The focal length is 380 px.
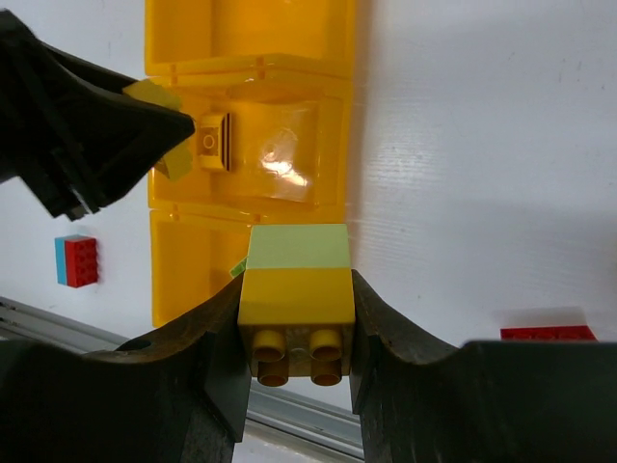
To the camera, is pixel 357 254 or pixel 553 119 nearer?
pixel 553 119

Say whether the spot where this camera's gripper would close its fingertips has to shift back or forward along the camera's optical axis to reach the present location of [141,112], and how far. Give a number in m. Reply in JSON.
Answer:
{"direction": "forward", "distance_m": 0.062}

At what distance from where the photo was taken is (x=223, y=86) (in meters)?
0.312

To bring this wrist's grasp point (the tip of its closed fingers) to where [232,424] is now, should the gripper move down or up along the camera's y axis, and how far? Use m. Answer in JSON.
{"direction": "down", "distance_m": 0.032}

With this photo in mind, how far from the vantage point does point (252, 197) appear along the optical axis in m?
0.395

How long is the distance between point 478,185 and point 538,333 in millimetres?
128

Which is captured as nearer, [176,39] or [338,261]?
[338,261]

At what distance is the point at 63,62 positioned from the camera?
0.207 metres

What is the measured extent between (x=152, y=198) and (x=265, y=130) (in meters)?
0.127

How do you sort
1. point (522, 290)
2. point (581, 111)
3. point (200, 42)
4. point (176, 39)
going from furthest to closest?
point (200, 42), point (176, 39), point (522, 290), point (581, 111)

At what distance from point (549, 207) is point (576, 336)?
100 mm

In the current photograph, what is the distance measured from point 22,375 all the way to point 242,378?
82 millimetres

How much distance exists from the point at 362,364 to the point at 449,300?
27.0cm

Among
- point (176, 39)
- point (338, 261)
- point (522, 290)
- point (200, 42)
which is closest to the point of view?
point (338, 261)

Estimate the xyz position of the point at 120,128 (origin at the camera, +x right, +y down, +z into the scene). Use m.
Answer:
(-0.108, -0.055, 0.207)

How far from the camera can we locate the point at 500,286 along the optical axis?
31.5 cm

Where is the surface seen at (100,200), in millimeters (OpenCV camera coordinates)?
(-118, -16, 205)

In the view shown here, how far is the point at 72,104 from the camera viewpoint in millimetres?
176

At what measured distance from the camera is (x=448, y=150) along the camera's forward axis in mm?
316

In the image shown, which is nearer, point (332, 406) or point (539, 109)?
point (539, 109)

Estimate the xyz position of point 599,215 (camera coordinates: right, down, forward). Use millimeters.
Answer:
(211, -10, 280)

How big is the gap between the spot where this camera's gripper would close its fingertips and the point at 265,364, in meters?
0.043

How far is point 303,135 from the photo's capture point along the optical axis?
0.365m

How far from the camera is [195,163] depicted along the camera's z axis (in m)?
0.392

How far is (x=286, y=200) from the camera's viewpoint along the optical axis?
1.243 ft

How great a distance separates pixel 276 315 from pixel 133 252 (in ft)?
1.461

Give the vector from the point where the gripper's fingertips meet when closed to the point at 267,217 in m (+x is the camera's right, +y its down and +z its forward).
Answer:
(-0.034, -0.028, 0.158)
